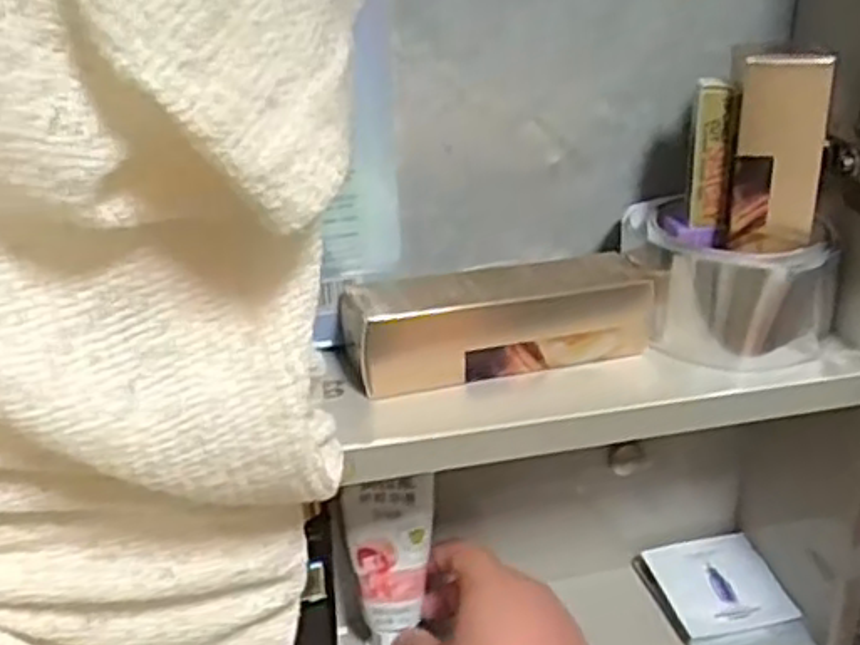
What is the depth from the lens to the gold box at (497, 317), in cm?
40.5
